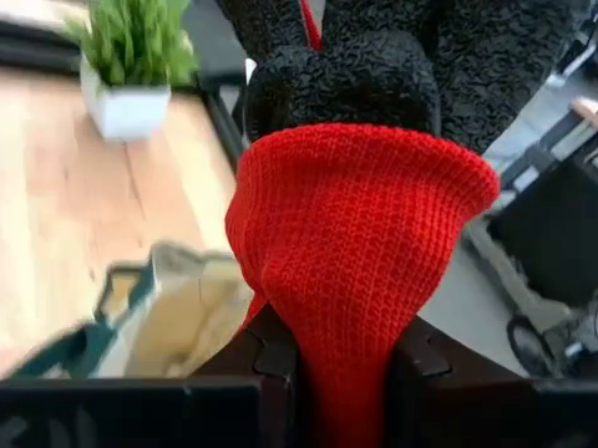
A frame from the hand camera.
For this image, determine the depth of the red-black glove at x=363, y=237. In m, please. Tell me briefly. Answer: Approximately 0.073 m.
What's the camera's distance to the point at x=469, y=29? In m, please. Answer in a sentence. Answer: The point at x=469, y=29 sits about 0.088 m away.
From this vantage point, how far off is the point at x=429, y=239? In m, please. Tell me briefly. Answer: Maybe 0.074 m.
